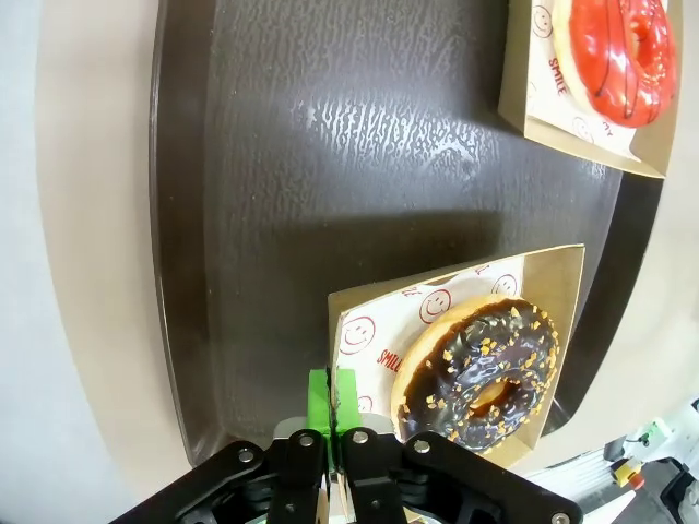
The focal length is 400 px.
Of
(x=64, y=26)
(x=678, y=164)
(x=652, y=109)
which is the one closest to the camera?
(x=64, y=26)

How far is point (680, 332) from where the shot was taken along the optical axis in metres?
0.334

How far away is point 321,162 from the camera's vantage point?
17.9cm

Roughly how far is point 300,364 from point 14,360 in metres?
0.187

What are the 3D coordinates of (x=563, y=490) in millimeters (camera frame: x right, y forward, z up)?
(515, 723, -515)

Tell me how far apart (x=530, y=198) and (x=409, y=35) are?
0.114 m

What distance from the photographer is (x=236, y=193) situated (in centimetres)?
17.7

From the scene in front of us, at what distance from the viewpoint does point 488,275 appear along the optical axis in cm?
17.7

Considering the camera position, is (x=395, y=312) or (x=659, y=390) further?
(x=659, y=390)

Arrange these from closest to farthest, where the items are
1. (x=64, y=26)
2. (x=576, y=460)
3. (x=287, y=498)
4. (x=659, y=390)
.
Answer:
(x=287, y=498), (x=64, y=26), (x=659, y=390), (x=576, y=460)

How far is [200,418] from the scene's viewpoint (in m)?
0.218

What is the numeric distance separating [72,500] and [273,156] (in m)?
0.328

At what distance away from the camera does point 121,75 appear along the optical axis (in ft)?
0.474

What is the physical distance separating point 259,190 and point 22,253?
0.449 ft

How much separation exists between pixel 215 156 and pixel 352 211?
0.230 feet

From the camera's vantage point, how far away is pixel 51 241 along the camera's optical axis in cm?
16.5

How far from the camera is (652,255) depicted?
267 millimetres

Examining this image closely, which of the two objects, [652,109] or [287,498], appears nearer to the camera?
[287,498]

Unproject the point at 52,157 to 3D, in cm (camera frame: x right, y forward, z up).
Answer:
(-14.0, 15.0, 5.4)

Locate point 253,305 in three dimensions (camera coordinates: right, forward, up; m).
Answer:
(-0.046, 0.202, -0.018)

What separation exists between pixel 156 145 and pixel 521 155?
18.4 cm

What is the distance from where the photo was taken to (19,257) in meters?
0.163

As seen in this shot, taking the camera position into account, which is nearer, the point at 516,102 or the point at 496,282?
the point at 516,102
